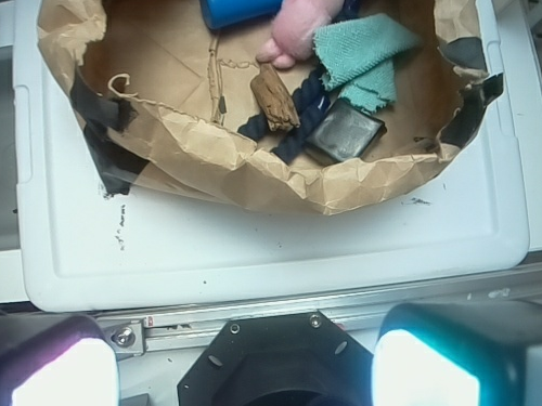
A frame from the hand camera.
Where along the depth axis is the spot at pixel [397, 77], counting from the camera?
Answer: 285mm
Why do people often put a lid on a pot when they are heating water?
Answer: A lid traps heat and steam, so the water boils faster.
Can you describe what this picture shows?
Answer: A crumpled brown paper bag with black patches sits open on a white plastic surface, holding several items including a teal cloth, a pink soft-looking object and a dark blue rope, with parts of a gripper at the bottom edge.
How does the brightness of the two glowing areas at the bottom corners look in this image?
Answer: They are overexposed, with their centers washed out to nearly pure white.
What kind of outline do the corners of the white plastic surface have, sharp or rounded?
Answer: Its corners are rounded.
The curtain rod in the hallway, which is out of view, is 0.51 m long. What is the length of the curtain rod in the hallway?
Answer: The curtain rod in the hallway is 0.51 m long.
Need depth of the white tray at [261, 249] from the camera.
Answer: 274mm
